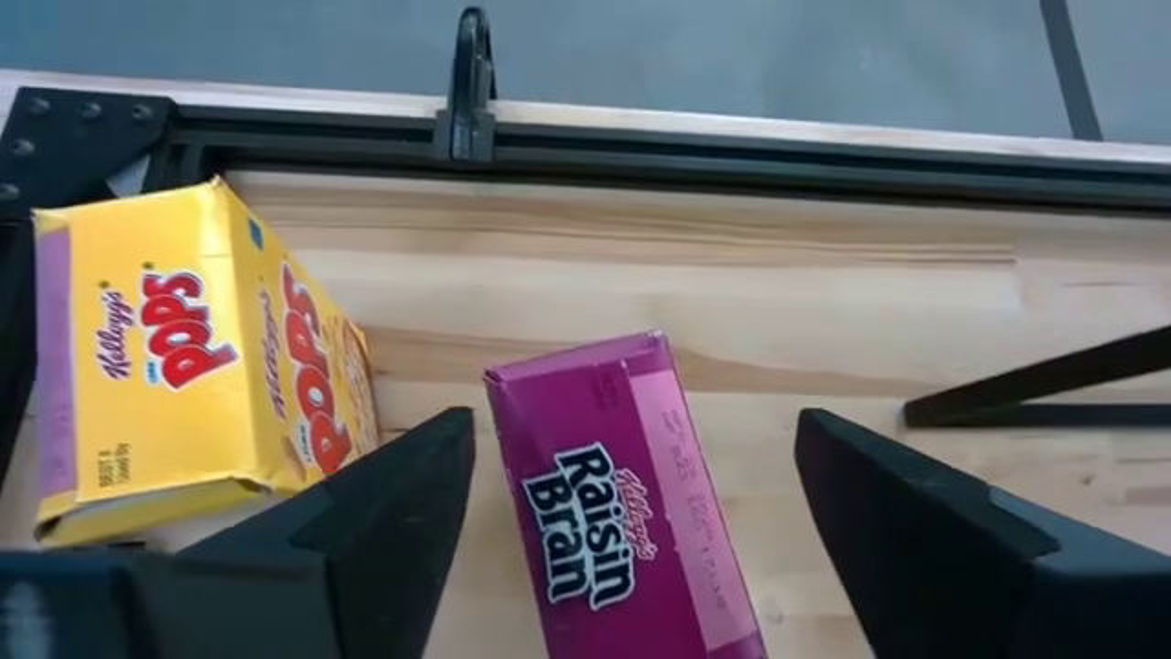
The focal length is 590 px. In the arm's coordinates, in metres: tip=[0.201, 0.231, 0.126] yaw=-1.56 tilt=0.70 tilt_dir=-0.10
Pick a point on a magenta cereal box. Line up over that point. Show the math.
Magenta cereal box: pixel (623, 486)
Going straight down, the gripper lands at: (632, 449)
Error right in the picture ~ -0.002 m
Error up in the picture ~ -0.007 m
Picture right, in the arm's axes = (cos(yaw), sin(yaw)) = (cos(-1.56), sin(-1.56)) = (0.011, -1.000)
Picture up, in the arm's axes = (-sin(yaw), cos(yaw)) = (1.000, 0.011)
Move = error right * picture right + error up * picture up = -0.002 * (0.011, -1.000) + (-0.007) * (1.000, 0.011) = (-0.007, 0.002) m
Goal = tip + move = (0.201, 0.231) + (-0.007, 0.002) = (0.194, 0.233) m
Distance to move = sqrt((-0.007)**2 + 0.002**2) = 0.007 m
Lined up already (within 0.02 m)? 0.007 < 0.02, so yes
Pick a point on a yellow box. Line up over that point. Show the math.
Yellow box: pixel (183, 367)
Going straight down, the gripper lands at: (632, 449)
Error right in the picture ~ -0.091 m
Error up in the picture ~ 0.015 m
Picture right, in the arm's axes = (cos(yaw), sin(yaw)) = (cos(-1.56), sin(-1.56)) = (0.011, -1.000)
Picture up, in the arm's axes = (-sin(yaw), cos(yaw)) = (1.000, 0.011)
Move = error right * picture right + error up * picture up = -0.091 * (0.011, -1.000) + 0.015 * (1.000, 0.011) = (0.014, 0.091) m
Goal = tip + move = (0.201, 0.231) + (0.014, 0.091) = (0.215, 0.322) m
Distance to move = sqrt(0.014**2 + 0.091**2) = 0.092 m
Lined up already (within 0.02 m)? 0.092 >= 0.02, so no
